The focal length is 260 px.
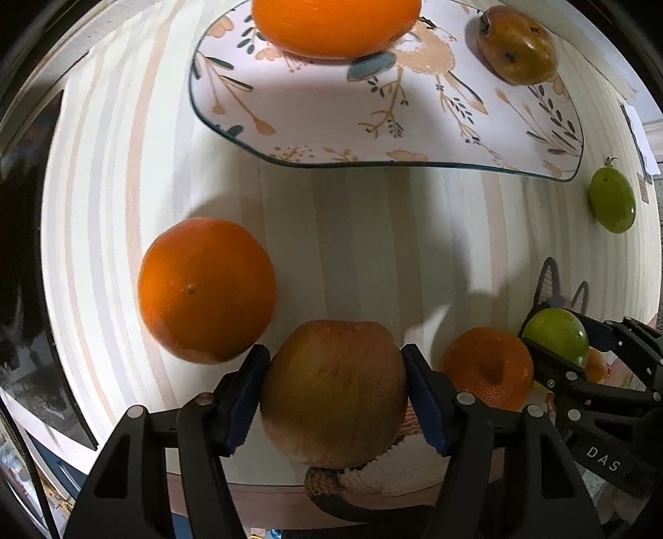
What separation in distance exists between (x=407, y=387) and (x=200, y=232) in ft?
0.337

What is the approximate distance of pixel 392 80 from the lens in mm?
111

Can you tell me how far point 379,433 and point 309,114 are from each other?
0.489ft

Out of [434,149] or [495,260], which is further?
[495,260]

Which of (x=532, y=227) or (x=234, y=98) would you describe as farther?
(x=532, y=227)

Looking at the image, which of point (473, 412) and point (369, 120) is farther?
point (369, 120)

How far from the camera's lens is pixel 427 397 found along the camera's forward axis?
0.078 metres

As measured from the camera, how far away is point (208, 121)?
8.8 centimetres

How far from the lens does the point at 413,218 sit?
12.8 centimetres

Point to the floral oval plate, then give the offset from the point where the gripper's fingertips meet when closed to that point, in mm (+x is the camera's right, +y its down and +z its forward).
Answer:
(414, 125), offset (45, -119, -16)

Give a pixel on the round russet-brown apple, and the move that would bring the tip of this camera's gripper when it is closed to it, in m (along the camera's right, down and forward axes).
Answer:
(333, 392), offset (0.001, 0.004, -0.048)

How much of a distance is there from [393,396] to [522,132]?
0.186 metres

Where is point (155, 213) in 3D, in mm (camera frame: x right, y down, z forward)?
(-104, -39, 119)

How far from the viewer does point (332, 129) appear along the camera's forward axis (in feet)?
0.363

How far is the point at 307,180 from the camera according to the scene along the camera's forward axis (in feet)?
0.402

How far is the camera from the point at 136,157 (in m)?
0.114

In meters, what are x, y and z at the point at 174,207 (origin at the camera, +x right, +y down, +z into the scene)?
(-0.090, -0.041, 0.120)

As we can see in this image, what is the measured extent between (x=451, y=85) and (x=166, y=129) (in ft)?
0.597

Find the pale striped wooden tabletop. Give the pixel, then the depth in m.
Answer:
[373,232], 0.127 m

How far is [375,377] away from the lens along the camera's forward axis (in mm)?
87
